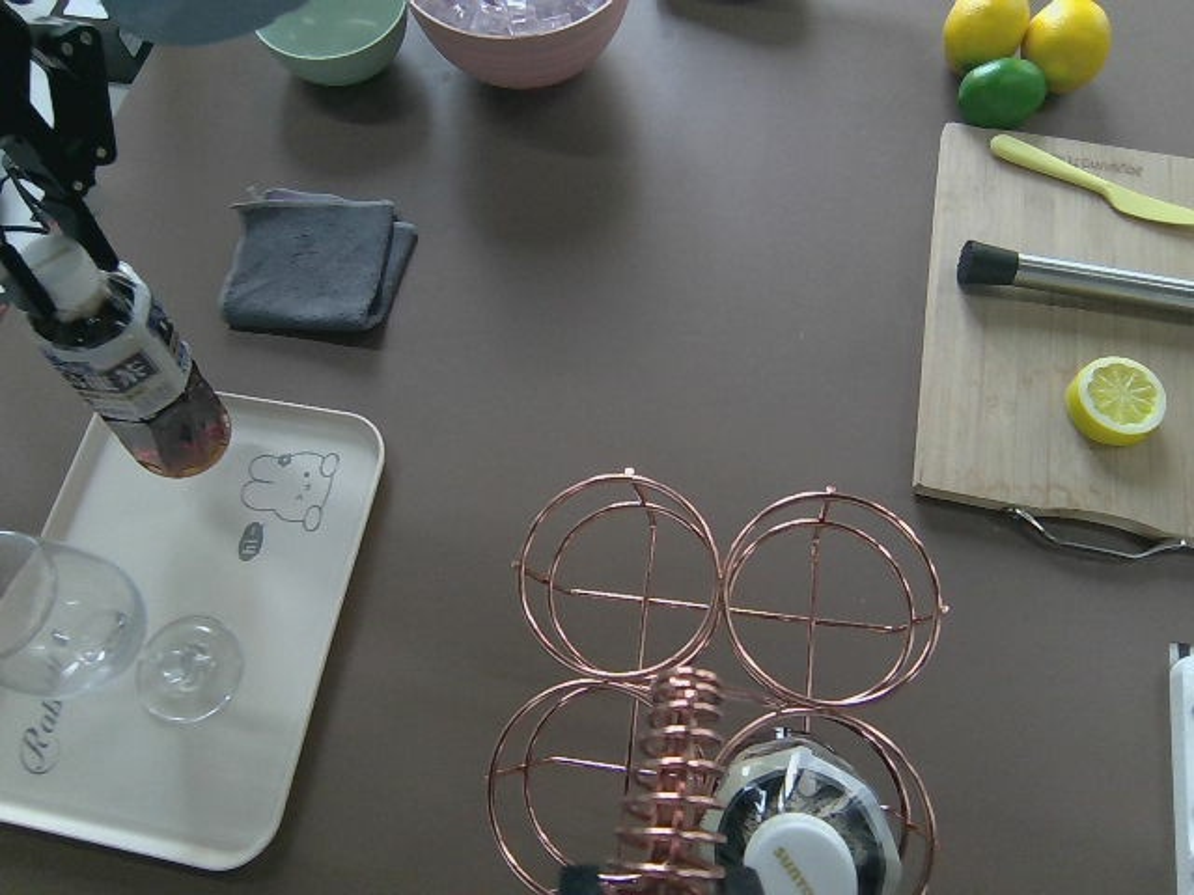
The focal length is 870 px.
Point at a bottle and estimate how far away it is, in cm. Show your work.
Pixel: (109, 336)
Endpoints: (78, 391), (165, 315)
Apparent span = √((165 − 78)² + (391 − 315)²) = 116 px
True span ≈ 6.0 cm
Distance = focal length × true span ÷ apparent span = 870 × 6.0 ÷ 116 = 45.0 cm
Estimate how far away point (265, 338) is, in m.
0.667
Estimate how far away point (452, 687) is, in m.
0.560
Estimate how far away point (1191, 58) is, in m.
0.746
